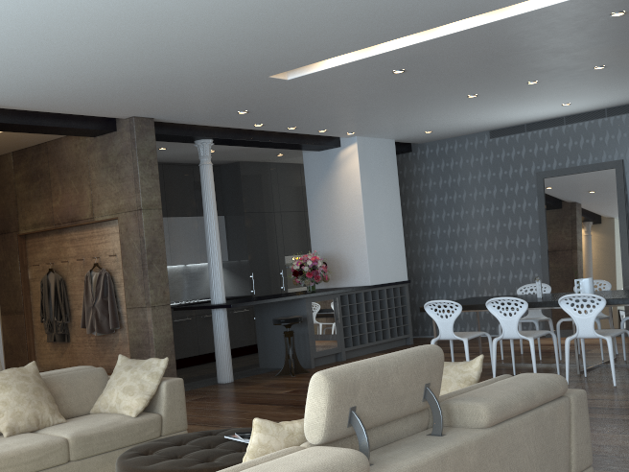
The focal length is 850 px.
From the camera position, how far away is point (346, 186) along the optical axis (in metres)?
11.9

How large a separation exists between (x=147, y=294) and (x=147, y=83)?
7.76 ft

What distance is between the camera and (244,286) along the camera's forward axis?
13190 mm

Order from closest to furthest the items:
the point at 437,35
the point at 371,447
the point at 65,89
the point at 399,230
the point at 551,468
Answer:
the point at 371,447 < the point at 551,468 < the point at 437,35 < the point at 65,89 < the point at 399,230

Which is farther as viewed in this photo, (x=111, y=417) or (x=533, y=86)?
(x=533, y=86)

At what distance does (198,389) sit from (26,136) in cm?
342

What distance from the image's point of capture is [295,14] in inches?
227

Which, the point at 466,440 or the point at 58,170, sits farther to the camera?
the point at 58,170

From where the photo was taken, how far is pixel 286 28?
6058 mm

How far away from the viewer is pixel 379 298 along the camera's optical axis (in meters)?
12.1

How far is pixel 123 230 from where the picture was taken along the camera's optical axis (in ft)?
29.3

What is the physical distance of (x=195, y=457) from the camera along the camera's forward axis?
4474mm

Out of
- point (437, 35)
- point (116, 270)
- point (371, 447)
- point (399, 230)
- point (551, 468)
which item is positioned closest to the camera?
point (371, 447)

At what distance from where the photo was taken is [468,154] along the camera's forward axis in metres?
12.7

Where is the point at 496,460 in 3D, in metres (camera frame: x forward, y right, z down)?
(3.44, 0.73, 0.90)

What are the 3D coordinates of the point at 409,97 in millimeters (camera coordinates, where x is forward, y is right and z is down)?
(9215, 1024, -1489)

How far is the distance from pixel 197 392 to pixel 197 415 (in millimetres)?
1526

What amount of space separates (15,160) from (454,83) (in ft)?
17.3

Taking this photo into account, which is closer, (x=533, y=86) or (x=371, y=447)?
(x=371, y=447)

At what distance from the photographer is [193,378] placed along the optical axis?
1071cm

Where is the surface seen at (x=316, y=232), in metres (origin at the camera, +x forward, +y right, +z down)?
(12.25, 0.03, -0.05)

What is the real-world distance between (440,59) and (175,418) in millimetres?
3850

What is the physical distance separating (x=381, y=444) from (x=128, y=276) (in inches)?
236
